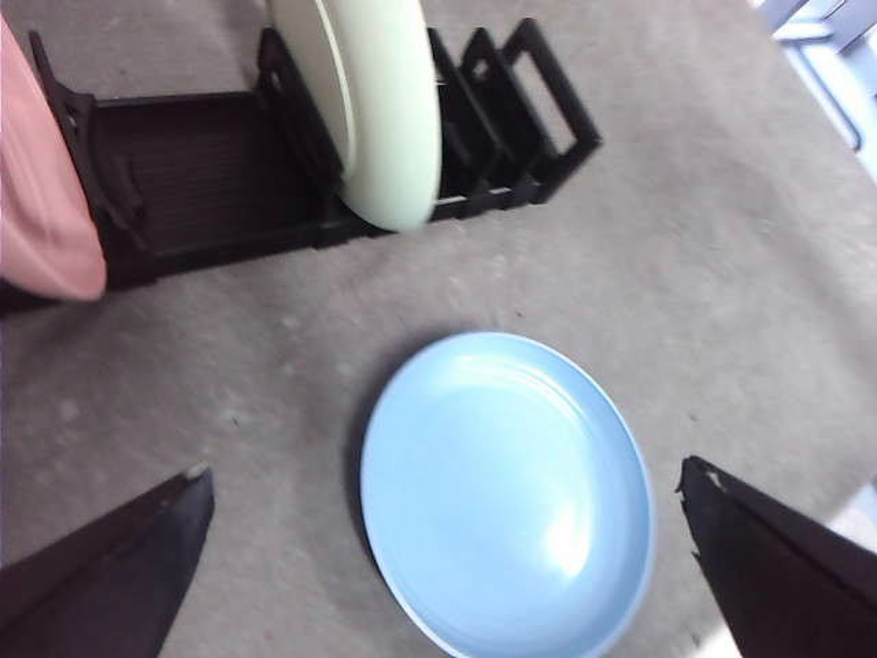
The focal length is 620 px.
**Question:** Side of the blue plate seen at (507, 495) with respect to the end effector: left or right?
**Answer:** right

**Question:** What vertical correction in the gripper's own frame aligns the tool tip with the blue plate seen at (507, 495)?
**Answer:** 16.4 cm down

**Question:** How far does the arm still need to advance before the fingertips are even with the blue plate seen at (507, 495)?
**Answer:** 22.4 cm

